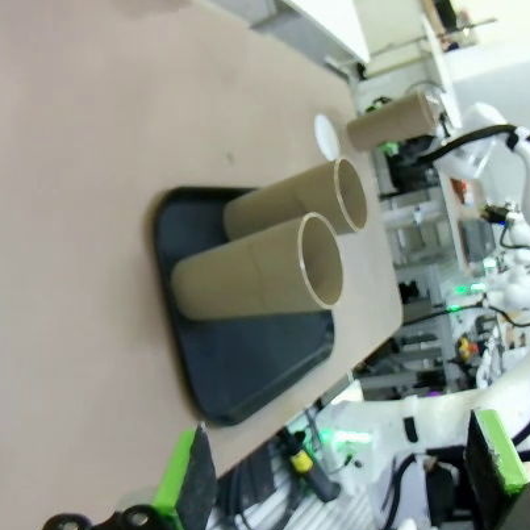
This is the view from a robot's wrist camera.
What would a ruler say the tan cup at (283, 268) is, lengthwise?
~168 mm
